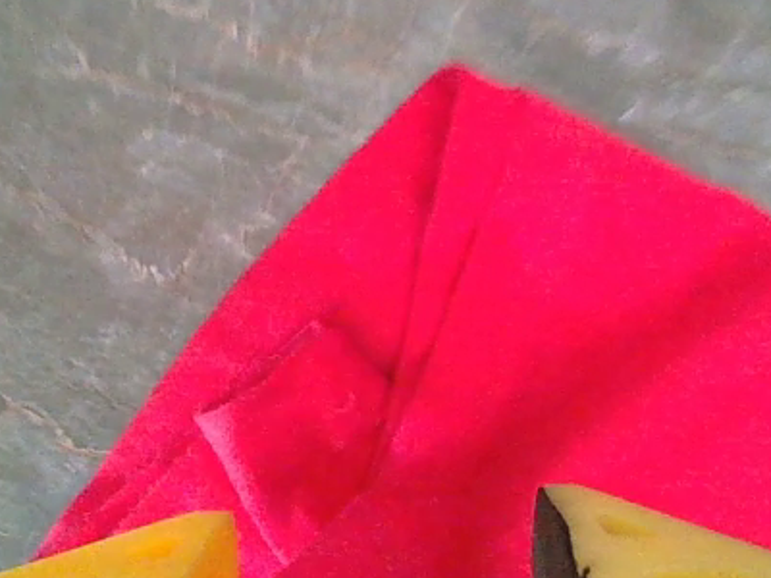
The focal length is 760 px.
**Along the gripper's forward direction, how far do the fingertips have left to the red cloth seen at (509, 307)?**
Projected onto the approach axis, the distance from the fingertips to the red cloth seen at (509, 307) comes to 84 mm.

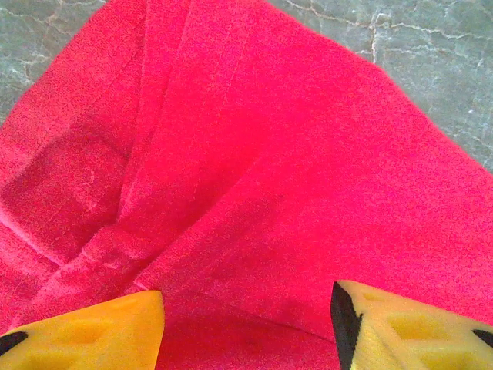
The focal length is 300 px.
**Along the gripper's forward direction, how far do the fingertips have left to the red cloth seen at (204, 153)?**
Projected onto the approach axis, the distance from the fingertips to the red cloth seen at (204, 153) comes to 41 mm.

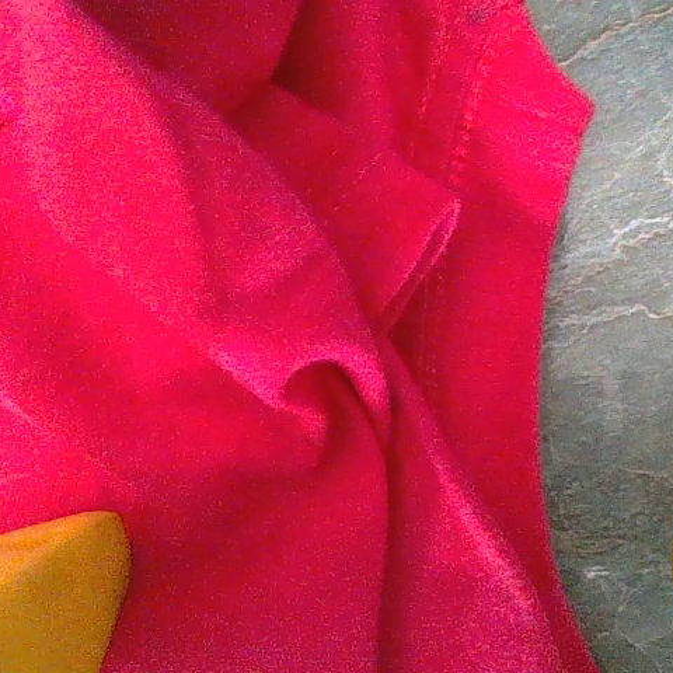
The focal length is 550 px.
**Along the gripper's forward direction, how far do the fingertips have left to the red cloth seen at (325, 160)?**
Projected onto the approach axis, the distance from the fingertips to the red cloth seen at (325, 160) comes to 23 mm.

